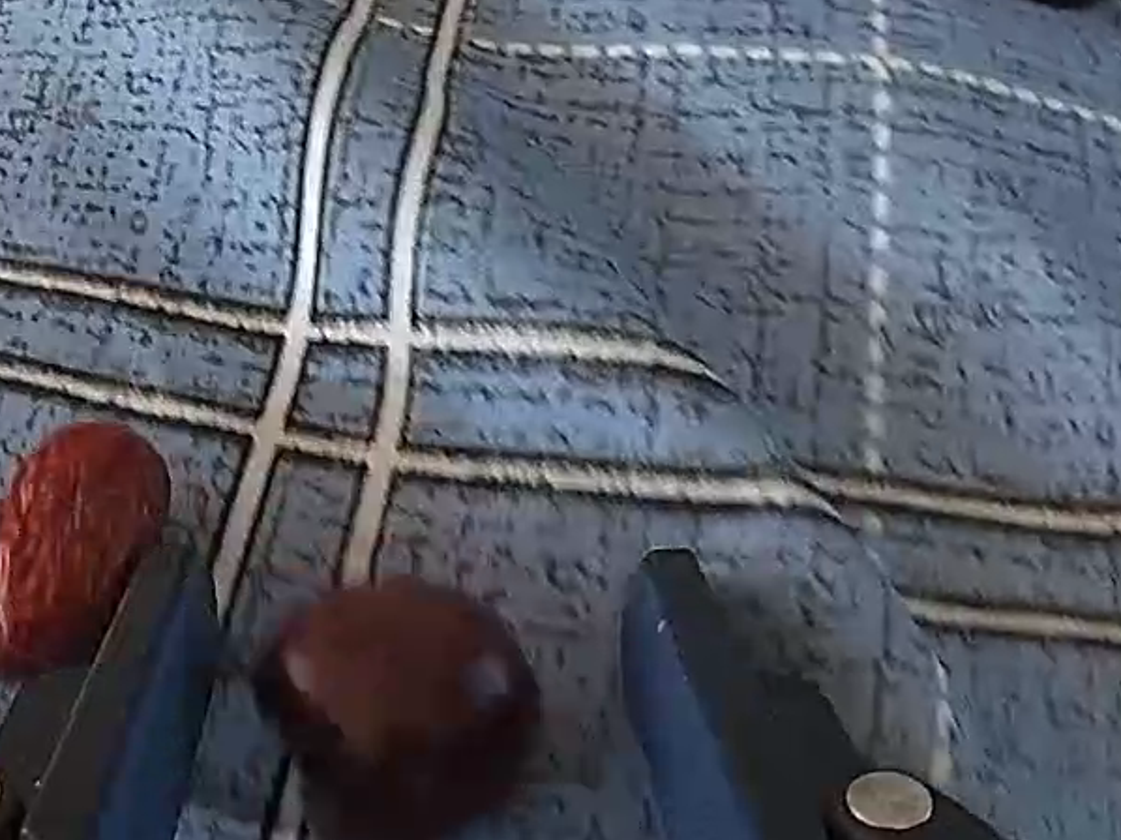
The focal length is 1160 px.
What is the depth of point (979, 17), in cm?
17.3
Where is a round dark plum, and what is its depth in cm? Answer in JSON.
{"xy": [400, 711], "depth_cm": 10.3}
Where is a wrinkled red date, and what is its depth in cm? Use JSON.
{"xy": [66, 542], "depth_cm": 11.4}
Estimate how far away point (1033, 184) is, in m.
0.156
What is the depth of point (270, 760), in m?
0.115
